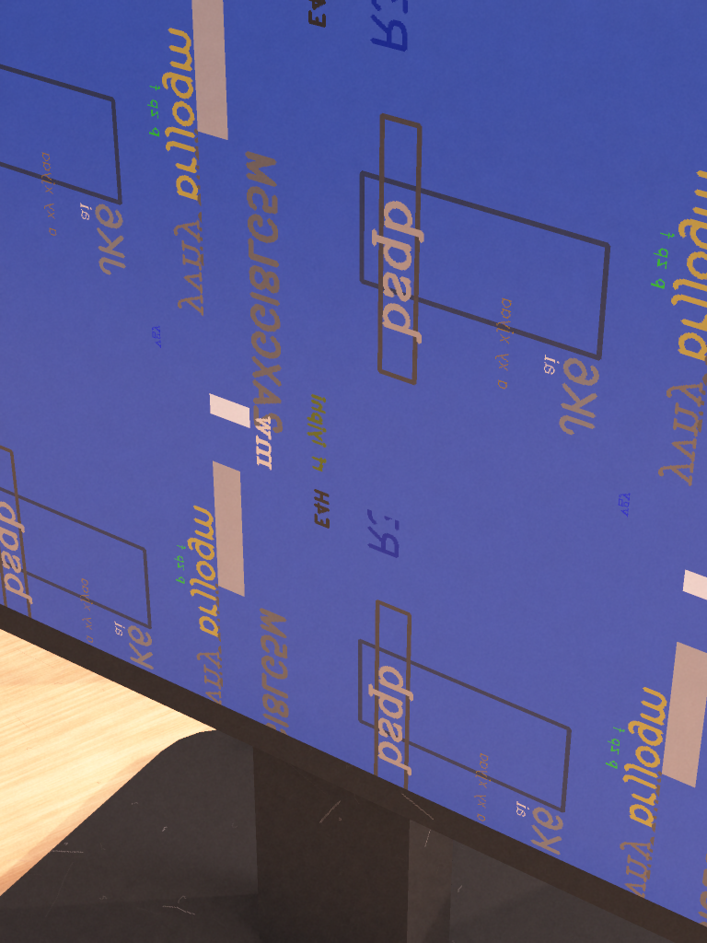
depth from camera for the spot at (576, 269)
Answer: 44.0 cm
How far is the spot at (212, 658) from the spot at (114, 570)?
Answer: 3.8 cm
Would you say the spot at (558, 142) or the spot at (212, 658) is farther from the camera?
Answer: The spot at (212, 658)
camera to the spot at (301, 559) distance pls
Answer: 53.5 cm
